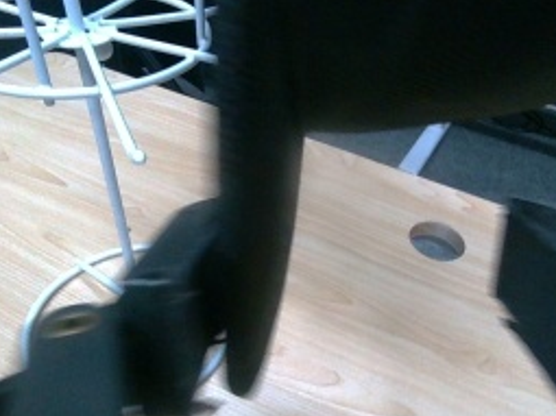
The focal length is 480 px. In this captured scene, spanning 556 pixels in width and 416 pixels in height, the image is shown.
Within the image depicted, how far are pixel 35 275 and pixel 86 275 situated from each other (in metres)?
0.035

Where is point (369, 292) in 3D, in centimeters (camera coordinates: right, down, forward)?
(7.2, 6.6, 36.3)

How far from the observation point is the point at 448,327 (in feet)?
1.117

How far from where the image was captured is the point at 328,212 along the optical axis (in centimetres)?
43.5

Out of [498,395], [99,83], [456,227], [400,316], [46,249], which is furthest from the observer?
[456,227]

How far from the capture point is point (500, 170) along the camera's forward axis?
1584 mm

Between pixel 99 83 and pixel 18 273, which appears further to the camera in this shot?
pixel 18 273

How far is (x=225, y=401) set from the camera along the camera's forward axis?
29.4 centimetres

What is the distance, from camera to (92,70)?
18.7 cm

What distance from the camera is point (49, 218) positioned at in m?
0.410

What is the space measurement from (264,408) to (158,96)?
1.335 feet

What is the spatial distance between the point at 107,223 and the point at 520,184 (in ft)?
4.848

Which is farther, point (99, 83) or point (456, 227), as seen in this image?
point (456, 227)

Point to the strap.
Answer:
(254,223)

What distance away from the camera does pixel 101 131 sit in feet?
0.717

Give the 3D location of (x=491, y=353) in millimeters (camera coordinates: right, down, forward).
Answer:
(152, 104, 325)

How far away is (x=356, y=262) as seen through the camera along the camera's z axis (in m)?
0.387

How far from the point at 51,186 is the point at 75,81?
207mm
